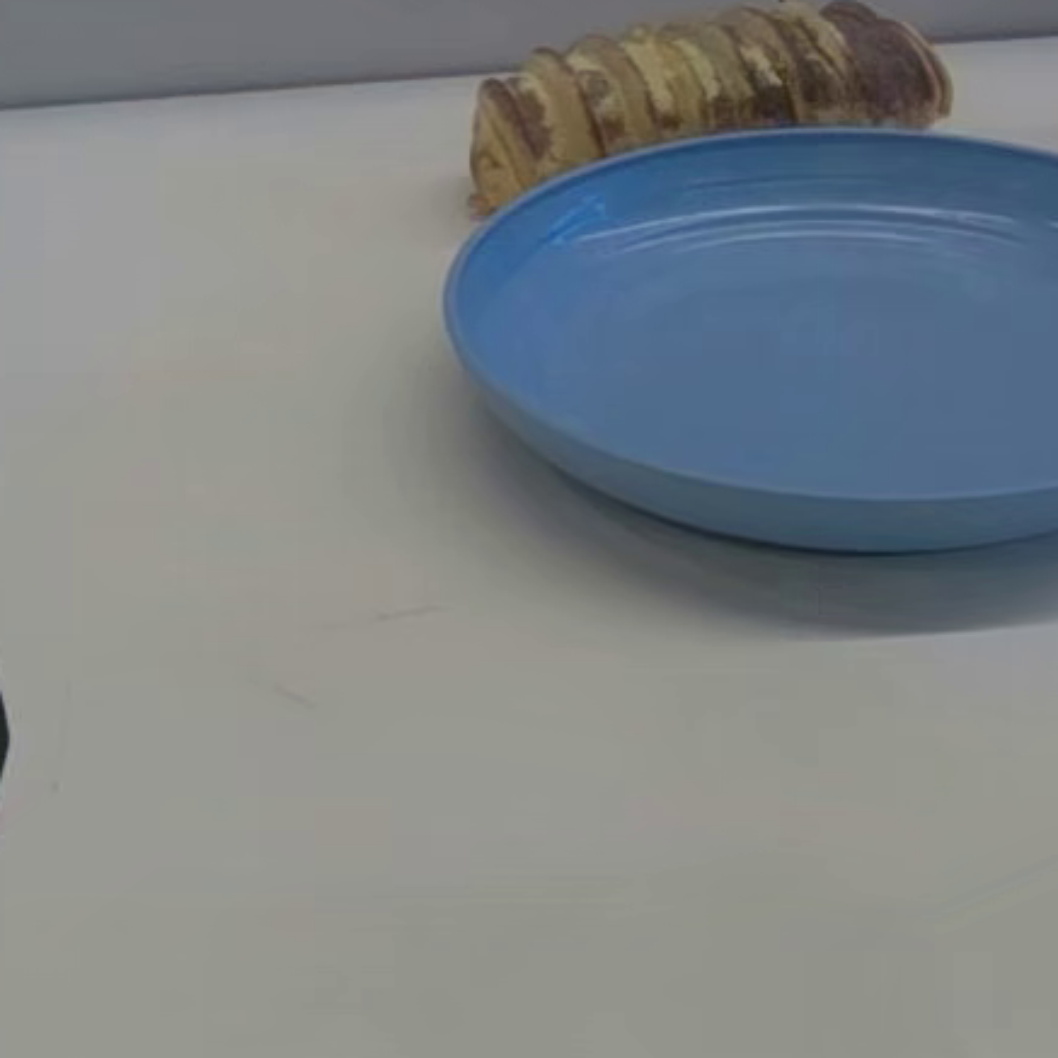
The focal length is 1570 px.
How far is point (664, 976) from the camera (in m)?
0.250
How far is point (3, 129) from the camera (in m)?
0.570
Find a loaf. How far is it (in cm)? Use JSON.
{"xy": [710, 81], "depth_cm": 46.3}
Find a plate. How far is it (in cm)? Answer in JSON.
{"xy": [616, 480], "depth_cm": 32.8}
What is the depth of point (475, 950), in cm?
25.7
